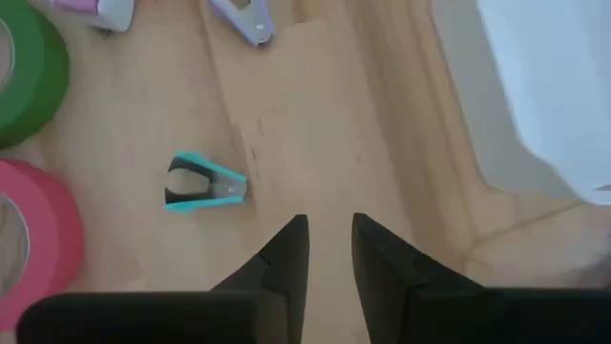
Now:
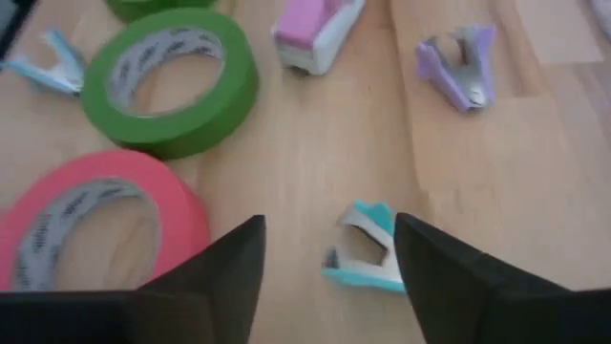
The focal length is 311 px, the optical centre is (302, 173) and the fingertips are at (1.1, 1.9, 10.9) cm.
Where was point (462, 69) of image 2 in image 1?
[246, 8]
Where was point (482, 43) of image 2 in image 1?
out of view
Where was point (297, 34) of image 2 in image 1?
[78, 4]
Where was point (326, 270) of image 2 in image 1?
[167, 205]
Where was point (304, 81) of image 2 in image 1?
[111, 39]
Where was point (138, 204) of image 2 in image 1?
out of view
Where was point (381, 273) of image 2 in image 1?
[205, 197]
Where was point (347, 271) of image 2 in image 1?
[180, 204]
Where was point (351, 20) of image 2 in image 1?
out of view
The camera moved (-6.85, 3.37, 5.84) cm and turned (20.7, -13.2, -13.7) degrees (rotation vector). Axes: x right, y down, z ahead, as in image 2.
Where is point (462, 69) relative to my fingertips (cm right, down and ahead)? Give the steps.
In image 1: (246, 8)
Lens distortion: small
With the camera's turn undone = (246, 8) rotated by (-20.7, 13.2, 13.7) degrees = (344, 134)
Parallax in x = 344 - 462 = -118 px
Pixels from centre = 344 - 302 = 42 px
Depth = (focal length · move right - pixels from centre · move ahead) / parallax = (311 · (-6.85) - 42 · 5.84) / (-118) = (-2130.35 - 245.28) / (-118) = -2375.63 / (-118) = 20.1 cm
Right of the camera ≈ 10.4 cm
Down from the camera ≈ -6.9 cm
Offset = (right, down, depth) - fingertips = (10.4, -6.9, 20.1) - (1.1, 1.9, 10.9) = (9.3, -8.8, 9.2) cm
If I closed now, would that point be between the fingertips? no
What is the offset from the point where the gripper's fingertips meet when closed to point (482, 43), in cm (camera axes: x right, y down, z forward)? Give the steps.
In image 1: out of view, so can't triangulate
Depth by eye ≈ 19.5 cm
Right of the camera ≈ 11.4 cm
Down from the camera ≈ -8.3 cm
Offset = (right, down, depth) - fingertips = (11.4, -8.3, 19.5) - (1.1, 1.9, 10.9) = (10.3, -10.2, 8.6) cm
If I closed now, would that point be between the fingertips? no
